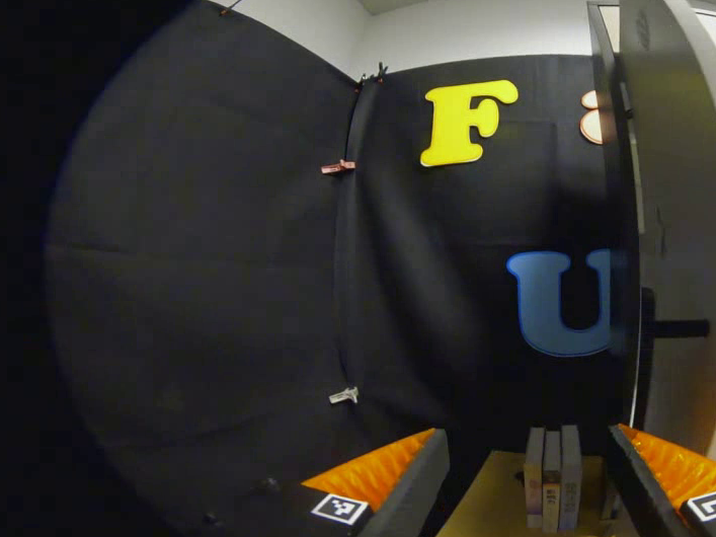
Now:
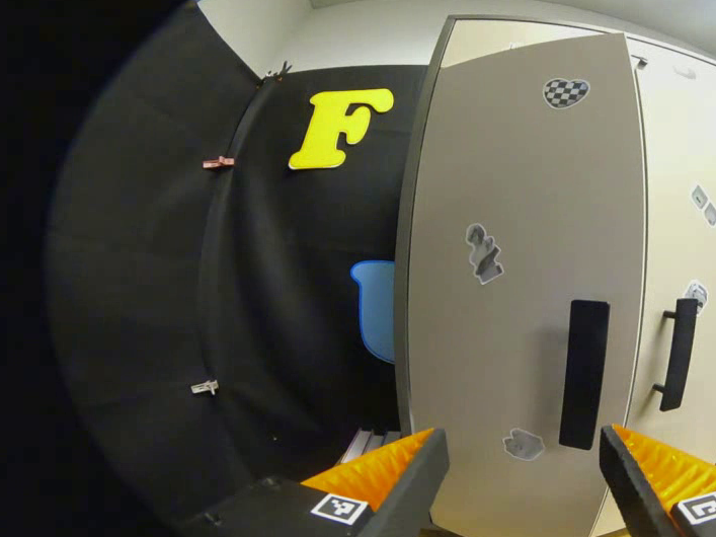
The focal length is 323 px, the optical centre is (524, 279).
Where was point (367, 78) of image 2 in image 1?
[479, 71]
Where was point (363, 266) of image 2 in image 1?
[520, 259]
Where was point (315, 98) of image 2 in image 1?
[431, 95]
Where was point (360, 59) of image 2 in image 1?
[463, 54]
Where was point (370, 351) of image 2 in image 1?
[532, 346]
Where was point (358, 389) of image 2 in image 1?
[516, 386]
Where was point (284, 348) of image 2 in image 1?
[435, 349]
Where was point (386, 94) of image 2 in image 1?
[508, 85]
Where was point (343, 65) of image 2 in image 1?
[448, 61]
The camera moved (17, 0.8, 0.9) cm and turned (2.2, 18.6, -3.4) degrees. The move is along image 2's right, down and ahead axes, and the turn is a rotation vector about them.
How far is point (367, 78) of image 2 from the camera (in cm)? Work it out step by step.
Same point in image 1: (479, 71)
Lens distortion: too large to triangulate
Estimated depth ≈ 83.4 cm
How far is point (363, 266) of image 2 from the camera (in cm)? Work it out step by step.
Same point in image 1: (520, 259)
Lens distortion: too large to triangulate
Estimated depth ≈ 86.1 cm
